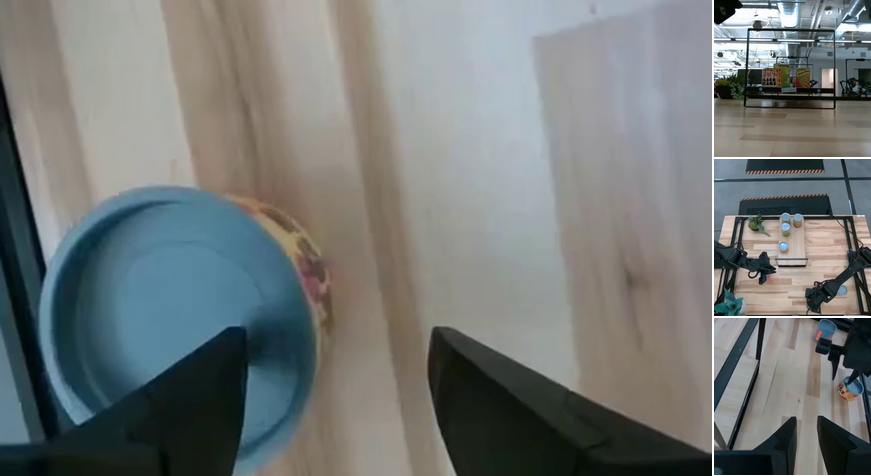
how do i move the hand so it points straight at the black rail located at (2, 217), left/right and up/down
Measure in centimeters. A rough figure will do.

10cm left and 2cm up

